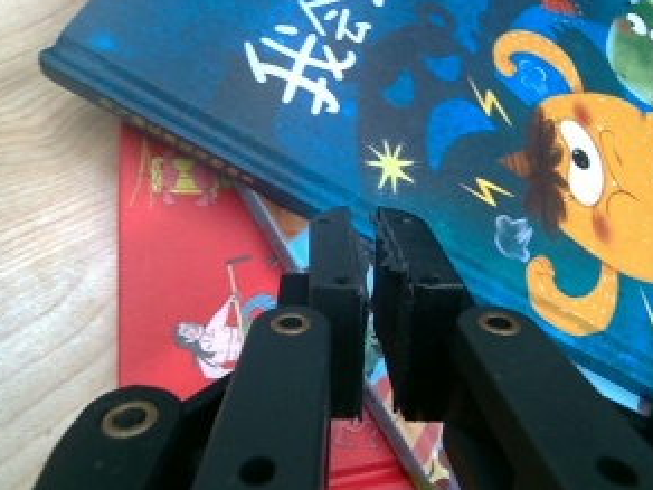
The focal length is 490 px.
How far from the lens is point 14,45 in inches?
6.05

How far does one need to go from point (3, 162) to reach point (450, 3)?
166 millimetres

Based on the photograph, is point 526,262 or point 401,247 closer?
point 401,247

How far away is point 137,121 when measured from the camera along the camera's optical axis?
0.137m

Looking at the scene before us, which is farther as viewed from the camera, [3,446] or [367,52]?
[367,52]

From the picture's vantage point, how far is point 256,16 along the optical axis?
0.153 metres

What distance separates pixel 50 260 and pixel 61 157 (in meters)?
0.033

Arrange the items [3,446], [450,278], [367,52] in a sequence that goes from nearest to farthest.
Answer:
[450,278], [3,446], [367,52]

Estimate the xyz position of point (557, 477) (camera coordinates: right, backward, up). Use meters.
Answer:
(0.022, -0.048, -0.023)

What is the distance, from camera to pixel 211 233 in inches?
5.69

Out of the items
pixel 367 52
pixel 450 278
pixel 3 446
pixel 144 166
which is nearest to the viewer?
pixel 450 278

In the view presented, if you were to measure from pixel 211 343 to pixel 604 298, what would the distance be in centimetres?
13.1

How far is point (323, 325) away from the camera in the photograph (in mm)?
72

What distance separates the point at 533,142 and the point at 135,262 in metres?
0.143

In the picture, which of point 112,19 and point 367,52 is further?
point 367,52

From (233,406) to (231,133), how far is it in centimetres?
9.8

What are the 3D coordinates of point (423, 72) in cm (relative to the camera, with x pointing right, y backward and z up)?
(3.4, -17.1, 6.1)

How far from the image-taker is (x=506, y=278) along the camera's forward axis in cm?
15.5

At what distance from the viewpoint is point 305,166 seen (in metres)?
0.143

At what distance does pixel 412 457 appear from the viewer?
0.136 meters

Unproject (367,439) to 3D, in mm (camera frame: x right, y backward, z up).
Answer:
(12, -142, -57)

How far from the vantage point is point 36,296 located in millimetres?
133

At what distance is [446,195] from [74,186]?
0.380 feet
